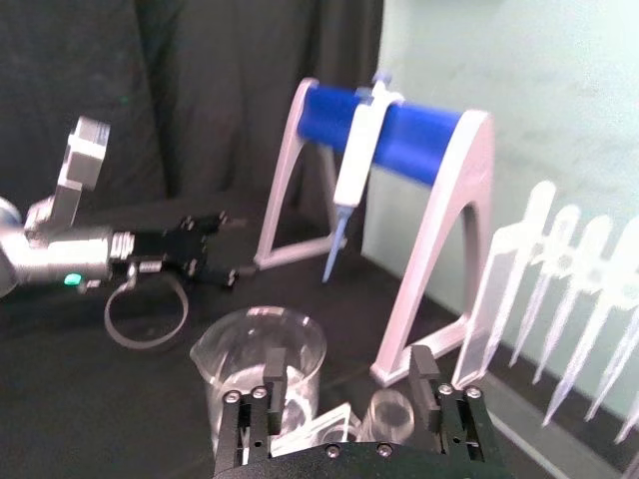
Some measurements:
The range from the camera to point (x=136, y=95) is 72.9 centimetres.
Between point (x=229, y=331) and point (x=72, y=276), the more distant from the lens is point (x=72, y=276).
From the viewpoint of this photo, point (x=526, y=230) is 32.5 centimetres away.
